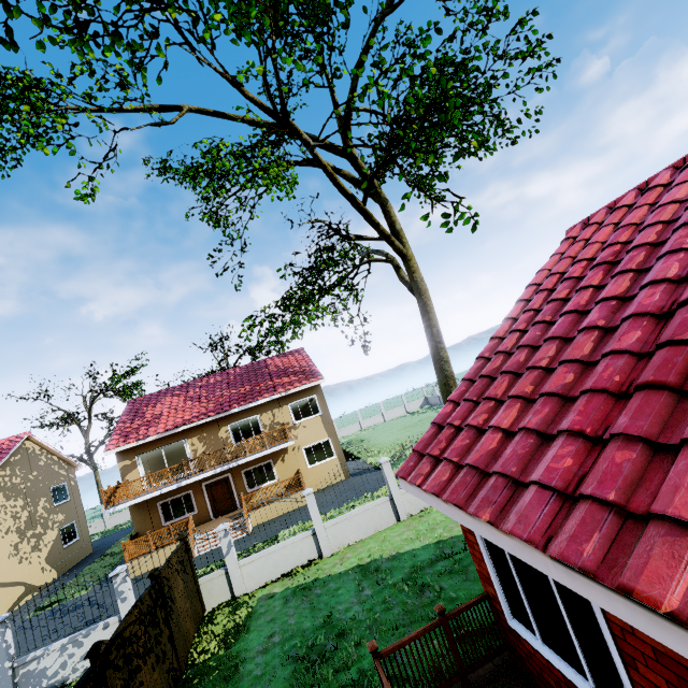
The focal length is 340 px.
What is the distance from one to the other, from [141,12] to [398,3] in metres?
15.0

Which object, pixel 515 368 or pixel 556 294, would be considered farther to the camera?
pixel 556 294

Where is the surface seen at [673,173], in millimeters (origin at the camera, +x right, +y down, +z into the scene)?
(5159, -2668, 5387)

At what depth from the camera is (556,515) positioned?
2.71 meters

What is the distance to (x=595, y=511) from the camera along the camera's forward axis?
2.39 m

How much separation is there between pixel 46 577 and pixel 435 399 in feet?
123

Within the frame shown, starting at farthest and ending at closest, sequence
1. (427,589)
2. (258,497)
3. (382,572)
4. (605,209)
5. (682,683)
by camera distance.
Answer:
(258,497) → (382,572) → (427,589) → (605,209) → (682,683)

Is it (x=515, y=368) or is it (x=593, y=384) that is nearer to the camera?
(x=593, y=384)

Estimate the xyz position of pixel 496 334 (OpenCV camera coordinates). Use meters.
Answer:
(2.76, -0.17, 6.24)

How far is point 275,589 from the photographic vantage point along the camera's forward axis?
1117 cm

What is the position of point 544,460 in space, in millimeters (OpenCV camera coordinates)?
(1810, 1053, 3105)

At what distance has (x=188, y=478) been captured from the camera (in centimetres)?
1844

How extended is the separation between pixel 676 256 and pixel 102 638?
654 inches

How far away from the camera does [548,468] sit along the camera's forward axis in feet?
9.75

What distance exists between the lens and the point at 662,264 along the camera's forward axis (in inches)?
146

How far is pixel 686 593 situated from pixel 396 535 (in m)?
11.6

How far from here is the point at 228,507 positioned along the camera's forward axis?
2122 cm

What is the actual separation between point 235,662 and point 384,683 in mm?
6146

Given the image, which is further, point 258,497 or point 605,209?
point 258,497

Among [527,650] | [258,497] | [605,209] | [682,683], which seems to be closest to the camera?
[682,683]

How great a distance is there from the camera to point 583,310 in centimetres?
453

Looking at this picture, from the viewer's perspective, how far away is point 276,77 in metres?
9.99

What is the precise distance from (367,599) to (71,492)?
2909 centimetres
